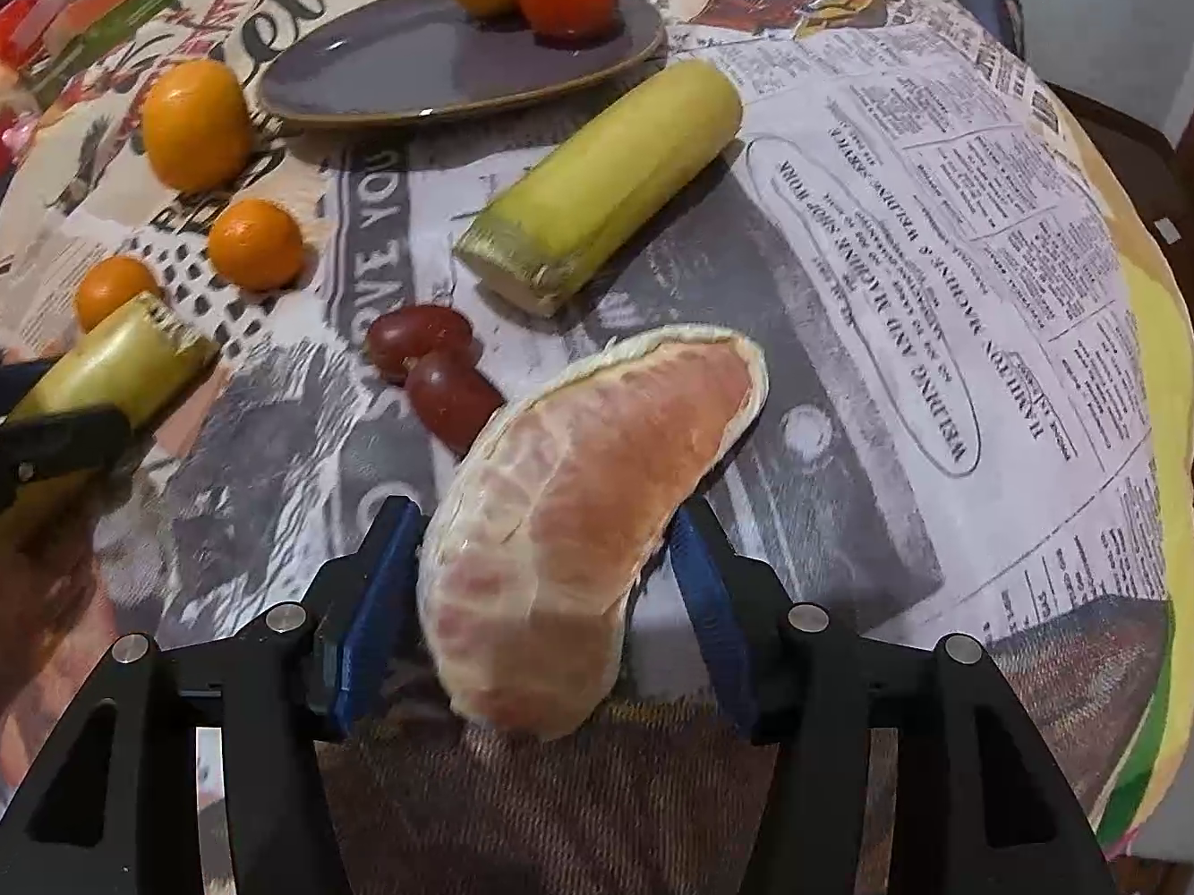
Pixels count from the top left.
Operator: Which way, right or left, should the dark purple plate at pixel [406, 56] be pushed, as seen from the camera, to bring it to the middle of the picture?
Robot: right
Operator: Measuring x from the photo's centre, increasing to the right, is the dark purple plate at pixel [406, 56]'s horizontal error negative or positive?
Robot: negative
